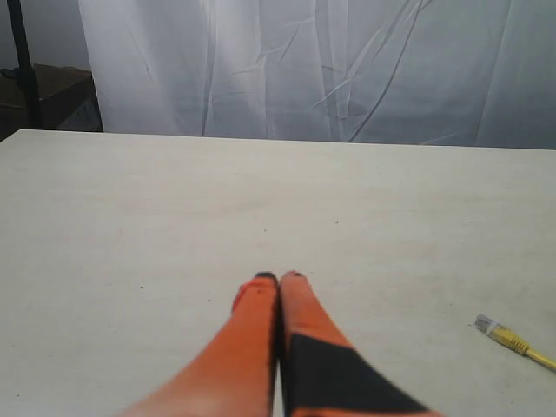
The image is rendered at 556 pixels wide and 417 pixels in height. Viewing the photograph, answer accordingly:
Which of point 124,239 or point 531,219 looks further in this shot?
point 531,219

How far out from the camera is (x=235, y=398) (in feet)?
0.20

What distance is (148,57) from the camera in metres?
0.75

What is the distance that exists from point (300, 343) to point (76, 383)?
0.28 metres

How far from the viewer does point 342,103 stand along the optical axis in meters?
0.80

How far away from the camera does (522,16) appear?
712mm

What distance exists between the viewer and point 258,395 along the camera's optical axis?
64 mm

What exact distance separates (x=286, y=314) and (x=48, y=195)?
0.50 m

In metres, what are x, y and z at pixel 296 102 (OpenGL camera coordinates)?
(0.038, 0.164, -0.799)

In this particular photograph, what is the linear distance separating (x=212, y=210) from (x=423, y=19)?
1.646ft

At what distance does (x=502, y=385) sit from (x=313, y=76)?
0.59 m

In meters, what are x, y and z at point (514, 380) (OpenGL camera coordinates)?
(0.173, -0.139, -0.314)

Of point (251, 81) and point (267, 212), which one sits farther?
point (251, 81)

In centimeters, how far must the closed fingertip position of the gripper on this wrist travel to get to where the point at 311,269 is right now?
29.8

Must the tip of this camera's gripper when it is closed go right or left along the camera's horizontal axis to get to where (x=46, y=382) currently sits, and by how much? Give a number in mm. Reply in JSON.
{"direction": "left", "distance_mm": 161}

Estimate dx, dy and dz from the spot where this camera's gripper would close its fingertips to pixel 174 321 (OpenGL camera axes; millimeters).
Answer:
(-85, -76, -232)

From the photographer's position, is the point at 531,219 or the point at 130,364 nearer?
the point at 130,364

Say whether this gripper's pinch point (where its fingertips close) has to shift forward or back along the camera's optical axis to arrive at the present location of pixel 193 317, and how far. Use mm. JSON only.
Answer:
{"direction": "forward", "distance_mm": 235}

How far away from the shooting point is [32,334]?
0.34m

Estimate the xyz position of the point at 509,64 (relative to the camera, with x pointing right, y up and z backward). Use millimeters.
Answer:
(404, 216, -748)

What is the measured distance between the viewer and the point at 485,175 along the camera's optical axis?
0.60m

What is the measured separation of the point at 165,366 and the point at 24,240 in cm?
22.7

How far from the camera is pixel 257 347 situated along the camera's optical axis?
0.08 metres

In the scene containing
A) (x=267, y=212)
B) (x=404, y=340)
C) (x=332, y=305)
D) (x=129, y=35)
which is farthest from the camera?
(x=129, y=35)

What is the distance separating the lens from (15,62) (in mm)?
803

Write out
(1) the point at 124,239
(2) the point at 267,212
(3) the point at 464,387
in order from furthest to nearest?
1. (2) the point at 267,212
2. (1) the point at 124,239
3. (3) the point at 464,387

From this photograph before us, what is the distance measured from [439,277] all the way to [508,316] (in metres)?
0.06
